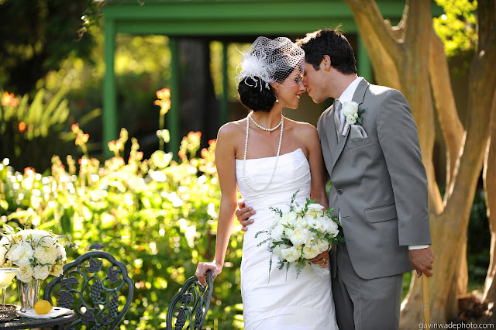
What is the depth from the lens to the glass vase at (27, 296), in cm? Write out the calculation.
Edge pixels: (32, 279), (32, 308)
True size across the line of sight ≈ 15.2 cm
Size in pixels = 308 - 279 = 29 px
Focal length ≈ 1190 px
Depth = focal length × true size / size in pixels = 1190 × 15.2 / 29 = 623.7 cm
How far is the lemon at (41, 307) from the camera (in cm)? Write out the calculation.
Edge pixels: (33, 307), (52, 307)
True size across the line of sight ≈ 9.5 cm
Size in pixels = 52 - 33 = 19 px
Depth = focal length × true size / size in pixels = 1190 × 9.5 / 19 = 595.0 cm
